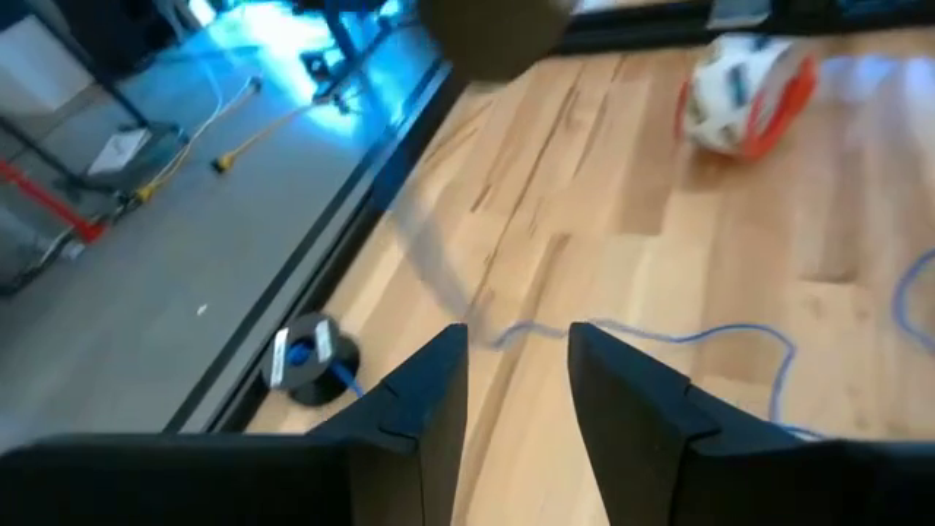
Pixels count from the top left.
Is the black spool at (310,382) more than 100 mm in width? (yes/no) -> no
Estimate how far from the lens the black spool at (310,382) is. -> roughly 347 mm
